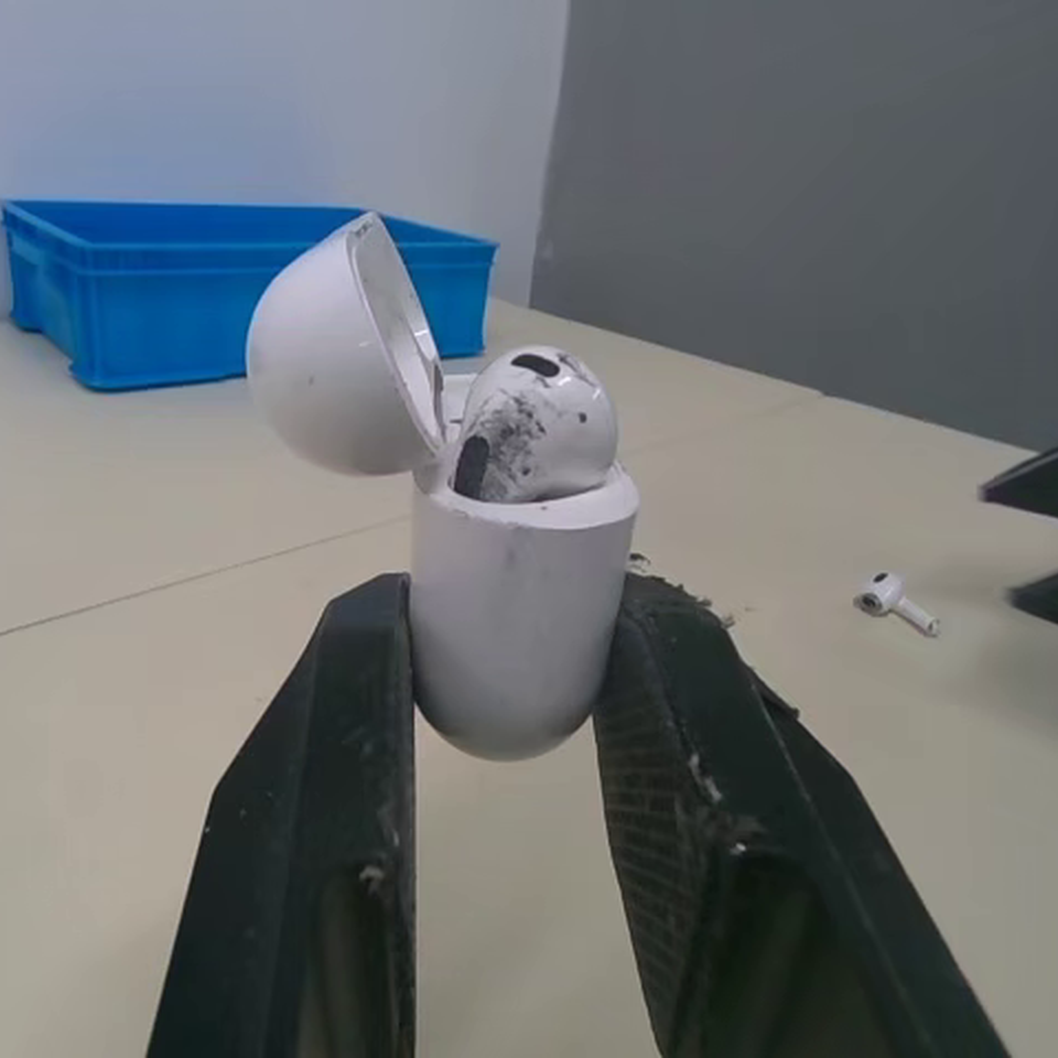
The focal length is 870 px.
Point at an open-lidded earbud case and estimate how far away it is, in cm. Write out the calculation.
Pixel: (523, 605)
Endpoints: (331, 233), (589, 712)
Size in the image = √((589 - 331)² + (712 - 233)²) = 544 px
Actual size ≈ 5.0 cm
Distance from the camera = focal length · actual size / size in the image = 870 · 5.0 / 544 = 8.0 cm
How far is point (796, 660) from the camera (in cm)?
29.2
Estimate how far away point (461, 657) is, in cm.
7.8
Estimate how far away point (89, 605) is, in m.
0.29
